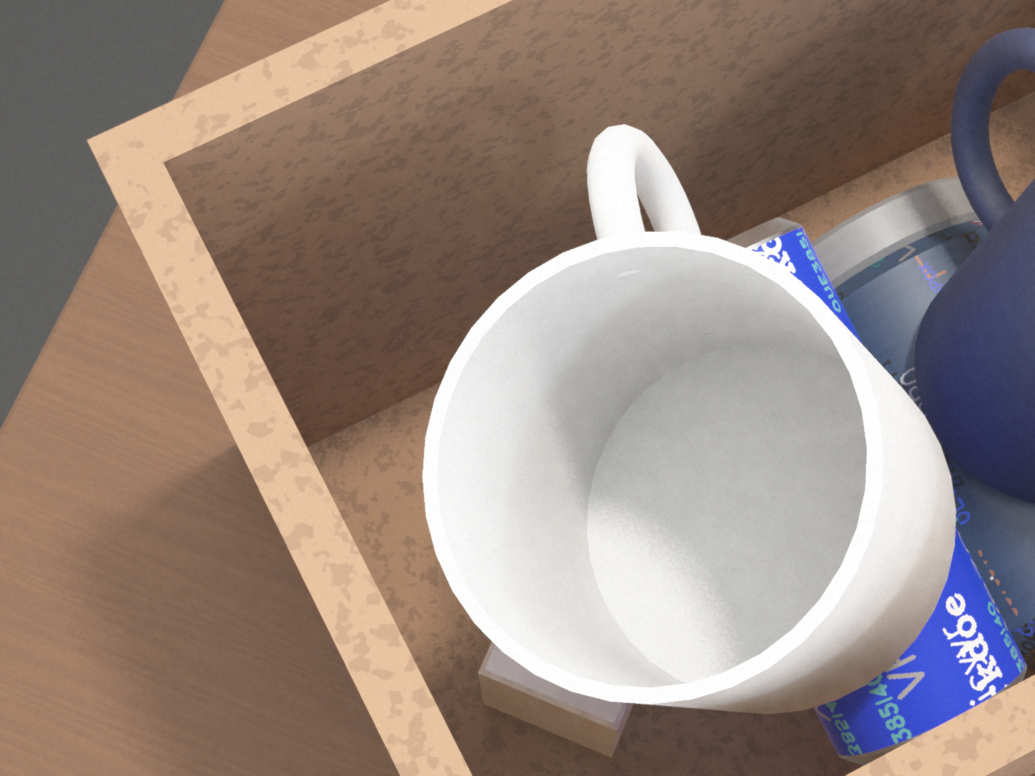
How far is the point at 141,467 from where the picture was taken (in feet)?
2.112

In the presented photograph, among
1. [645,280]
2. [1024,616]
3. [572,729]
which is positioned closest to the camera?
[645,280]

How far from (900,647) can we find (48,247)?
1.084 m

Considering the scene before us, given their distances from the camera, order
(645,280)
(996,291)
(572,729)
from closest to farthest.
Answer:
1. (645,280)
2. (996,291)
3. (572,729)

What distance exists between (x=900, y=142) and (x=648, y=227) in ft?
0.322

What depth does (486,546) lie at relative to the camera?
433mm

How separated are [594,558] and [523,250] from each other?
0.110 m

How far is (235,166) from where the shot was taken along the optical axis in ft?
1.485

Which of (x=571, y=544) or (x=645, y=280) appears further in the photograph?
(x=571, y=544)

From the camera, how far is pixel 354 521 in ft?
2.081

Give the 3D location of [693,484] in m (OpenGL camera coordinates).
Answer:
(0.042, -0.023, -0.502)

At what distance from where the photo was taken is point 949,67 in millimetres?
617

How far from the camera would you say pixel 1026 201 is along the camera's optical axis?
1.587 ft

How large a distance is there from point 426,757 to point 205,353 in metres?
0.094

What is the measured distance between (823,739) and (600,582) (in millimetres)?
138

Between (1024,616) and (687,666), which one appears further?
(1024,616)

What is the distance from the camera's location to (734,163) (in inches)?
23.66

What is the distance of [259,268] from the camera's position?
506 millimetres

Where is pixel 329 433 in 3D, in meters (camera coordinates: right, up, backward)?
(-0.058, -0.014, -0.640)

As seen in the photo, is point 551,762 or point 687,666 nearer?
point 687,666

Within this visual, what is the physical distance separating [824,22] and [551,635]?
0.194m

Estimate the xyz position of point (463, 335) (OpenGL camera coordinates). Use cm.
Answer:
(-1.6, 1.6, -62.0)

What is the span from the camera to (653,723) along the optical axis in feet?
2.012
